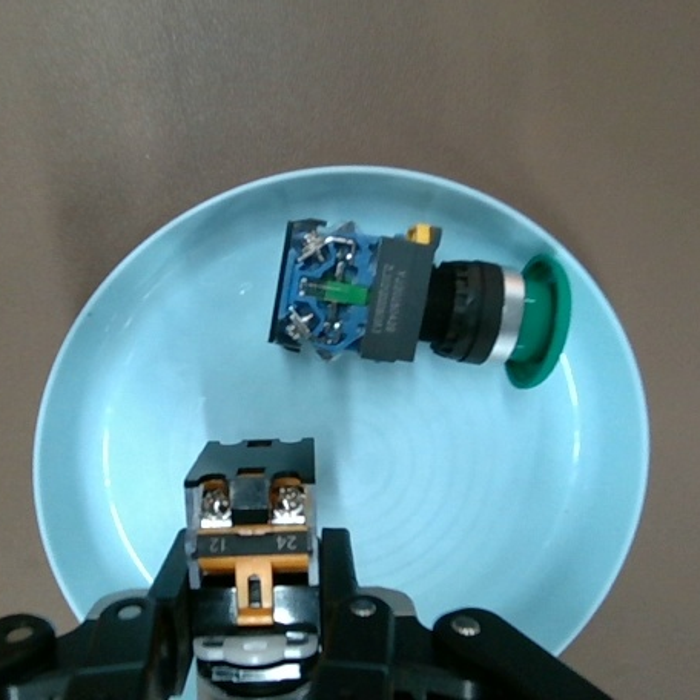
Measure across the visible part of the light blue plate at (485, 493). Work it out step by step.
True span ≈ 17.6 cm
Edges: (49, 378), (646, 423)
Apparent span = sqrt((646 - 49)^2 + (423 - 378)^2) = 599 px
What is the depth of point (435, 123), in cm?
18.1
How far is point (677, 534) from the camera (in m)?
0.212
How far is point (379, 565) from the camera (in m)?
0.205
